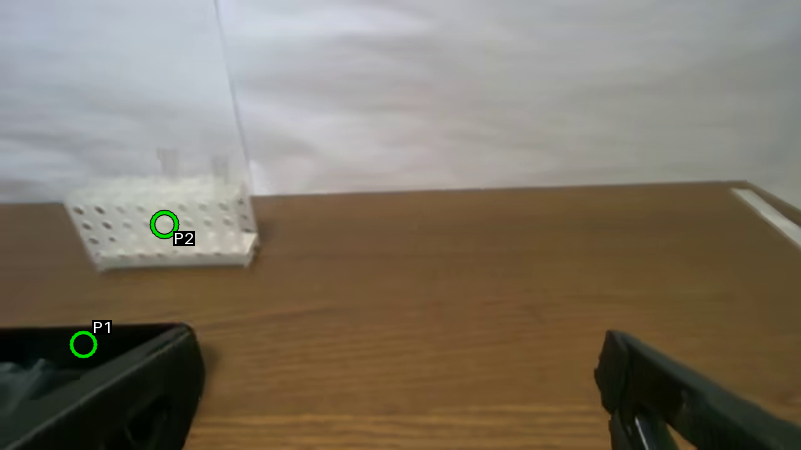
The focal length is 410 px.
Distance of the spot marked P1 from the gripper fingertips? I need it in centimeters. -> 35.9 centimetres
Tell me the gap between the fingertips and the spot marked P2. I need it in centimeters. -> 43.5 centimetres
